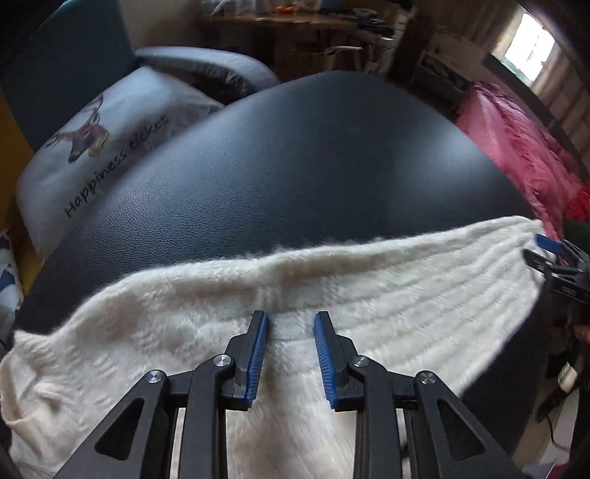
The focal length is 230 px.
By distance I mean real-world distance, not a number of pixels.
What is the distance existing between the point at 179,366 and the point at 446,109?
7.973ft

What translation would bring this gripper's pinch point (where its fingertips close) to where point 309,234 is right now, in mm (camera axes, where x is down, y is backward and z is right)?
(-49, -22, 12)

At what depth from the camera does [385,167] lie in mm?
190

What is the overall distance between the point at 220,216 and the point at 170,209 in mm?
40

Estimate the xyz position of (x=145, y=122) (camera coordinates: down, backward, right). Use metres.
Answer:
(-0.264, -0.321, -0.288)

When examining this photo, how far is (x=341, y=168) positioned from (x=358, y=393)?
0.557 ft

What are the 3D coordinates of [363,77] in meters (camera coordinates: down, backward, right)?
(-0.300, -0.281, 0.119)

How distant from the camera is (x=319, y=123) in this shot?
20.4cm

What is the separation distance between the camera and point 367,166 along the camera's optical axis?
0.187 meters

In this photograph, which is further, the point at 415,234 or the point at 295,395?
the point at 415,234

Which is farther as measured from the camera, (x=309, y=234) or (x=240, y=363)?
(x=309, y=234)

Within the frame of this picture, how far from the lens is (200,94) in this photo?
15.02 inches

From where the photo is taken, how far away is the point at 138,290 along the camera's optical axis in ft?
0.351

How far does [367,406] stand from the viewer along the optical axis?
54 millimetres

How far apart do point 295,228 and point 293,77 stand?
2.796 feet

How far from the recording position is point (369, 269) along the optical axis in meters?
0.137

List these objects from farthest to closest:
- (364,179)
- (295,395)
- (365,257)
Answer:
(364,179), (365,257), (295,395)

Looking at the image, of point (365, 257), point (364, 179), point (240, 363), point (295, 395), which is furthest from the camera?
point (364, 179)

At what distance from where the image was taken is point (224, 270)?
12.3 centimetres

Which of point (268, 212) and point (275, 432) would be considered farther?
point (268, 212)

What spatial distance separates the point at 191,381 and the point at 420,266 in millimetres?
153

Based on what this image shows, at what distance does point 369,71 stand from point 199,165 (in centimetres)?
156.2

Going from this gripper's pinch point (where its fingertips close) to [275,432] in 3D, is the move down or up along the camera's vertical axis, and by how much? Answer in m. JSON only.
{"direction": "down", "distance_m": 0.057}

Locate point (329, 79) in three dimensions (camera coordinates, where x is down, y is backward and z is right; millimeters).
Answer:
(-259, -256, 55)

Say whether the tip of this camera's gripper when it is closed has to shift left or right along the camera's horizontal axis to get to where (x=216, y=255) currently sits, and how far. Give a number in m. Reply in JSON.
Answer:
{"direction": "left", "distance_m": 0.047}

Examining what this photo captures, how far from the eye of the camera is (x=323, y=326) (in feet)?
0.329

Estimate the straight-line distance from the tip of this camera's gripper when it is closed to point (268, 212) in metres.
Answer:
0.072
